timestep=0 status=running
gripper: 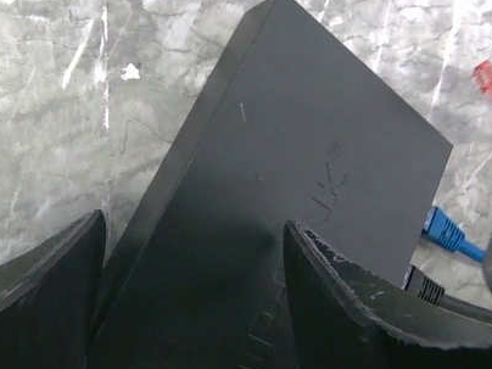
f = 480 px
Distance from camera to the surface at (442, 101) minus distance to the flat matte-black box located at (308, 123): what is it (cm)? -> 7.5
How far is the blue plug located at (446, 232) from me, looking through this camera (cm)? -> 22.4
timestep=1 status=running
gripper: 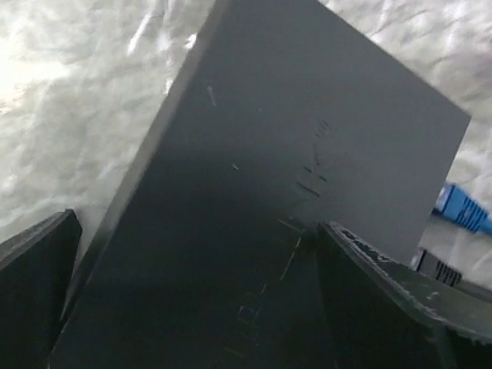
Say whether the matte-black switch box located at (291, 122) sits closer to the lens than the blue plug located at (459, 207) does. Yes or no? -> yes
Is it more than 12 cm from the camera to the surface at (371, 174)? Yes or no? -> yes
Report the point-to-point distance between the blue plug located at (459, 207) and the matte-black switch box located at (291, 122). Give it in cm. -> 9.5
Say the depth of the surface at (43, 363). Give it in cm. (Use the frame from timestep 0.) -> 9.5
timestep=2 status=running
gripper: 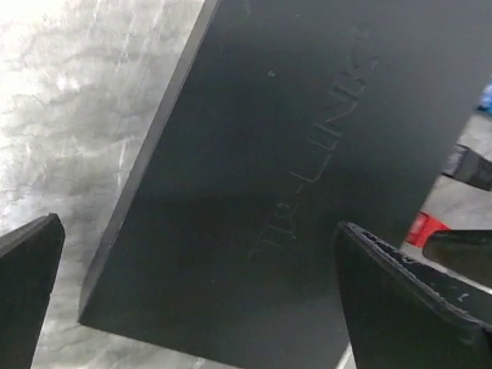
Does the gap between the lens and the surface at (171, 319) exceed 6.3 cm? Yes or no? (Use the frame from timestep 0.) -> yes
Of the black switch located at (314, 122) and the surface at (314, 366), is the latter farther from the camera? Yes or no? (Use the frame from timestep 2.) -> yes
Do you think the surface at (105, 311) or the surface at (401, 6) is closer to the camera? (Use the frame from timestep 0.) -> surface at (105, 311)
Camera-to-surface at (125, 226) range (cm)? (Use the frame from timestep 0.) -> 15.7
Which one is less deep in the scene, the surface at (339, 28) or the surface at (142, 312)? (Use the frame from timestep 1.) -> surface at (142, 312)
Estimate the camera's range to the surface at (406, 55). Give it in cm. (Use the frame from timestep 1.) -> 19.8
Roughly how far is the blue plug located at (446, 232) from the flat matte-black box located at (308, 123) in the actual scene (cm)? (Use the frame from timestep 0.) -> 10.3
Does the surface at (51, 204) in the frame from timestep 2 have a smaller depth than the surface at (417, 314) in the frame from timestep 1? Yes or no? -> no
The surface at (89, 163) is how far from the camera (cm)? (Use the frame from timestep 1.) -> 15.3
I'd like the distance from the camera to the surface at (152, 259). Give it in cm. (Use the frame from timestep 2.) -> 15.3
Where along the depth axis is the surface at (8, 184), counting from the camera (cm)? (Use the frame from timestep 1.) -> 14.4
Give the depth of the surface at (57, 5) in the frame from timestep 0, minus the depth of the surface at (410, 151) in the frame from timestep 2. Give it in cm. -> -2.2
